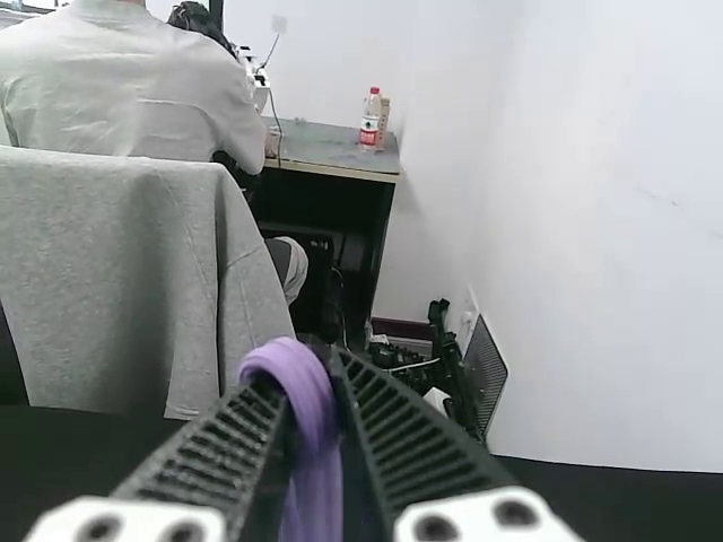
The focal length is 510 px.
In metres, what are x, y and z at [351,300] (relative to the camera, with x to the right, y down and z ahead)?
(-0.007, 0.144, 2.059)

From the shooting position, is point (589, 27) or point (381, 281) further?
point (381, 281)

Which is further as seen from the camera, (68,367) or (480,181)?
(480,181)

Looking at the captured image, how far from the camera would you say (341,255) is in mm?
1988

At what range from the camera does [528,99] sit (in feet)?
4.425

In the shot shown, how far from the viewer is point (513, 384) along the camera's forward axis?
1.215m

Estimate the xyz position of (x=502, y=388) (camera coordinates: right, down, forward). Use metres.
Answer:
(0.373, 0.311, 1.284)

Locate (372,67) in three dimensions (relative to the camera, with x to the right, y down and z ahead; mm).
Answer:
(66, -701, 1810)

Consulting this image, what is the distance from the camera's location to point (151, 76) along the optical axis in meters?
0.843

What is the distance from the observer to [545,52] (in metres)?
1.270

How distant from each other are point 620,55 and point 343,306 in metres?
1.378

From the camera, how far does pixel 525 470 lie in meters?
0.532

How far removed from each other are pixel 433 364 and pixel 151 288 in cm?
121.4

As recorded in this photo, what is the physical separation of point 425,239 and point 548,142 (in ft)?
2.357

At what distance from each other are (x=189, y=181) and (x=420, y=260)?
1352mm

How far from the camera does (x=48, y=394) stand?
26.09 inches

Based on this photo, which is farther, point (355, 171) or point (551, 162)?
point (355, 171)

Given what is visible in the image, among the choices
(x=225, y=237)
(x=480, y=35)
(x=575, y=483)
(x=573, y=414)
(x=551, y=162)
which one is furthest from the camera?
(x=480, y=35)

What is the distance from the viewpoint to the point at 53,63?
0.813 m

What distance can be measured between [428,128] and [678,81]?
3.343 ft

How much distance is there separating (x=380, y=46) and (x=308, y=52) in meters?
0.252

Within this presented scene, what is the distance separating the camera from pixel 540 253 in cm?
115.1

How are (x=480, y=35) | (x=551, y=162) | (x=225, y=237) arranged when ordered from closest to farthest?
(x=225, y=237), (x=551, y=162), (x=480, y=35)
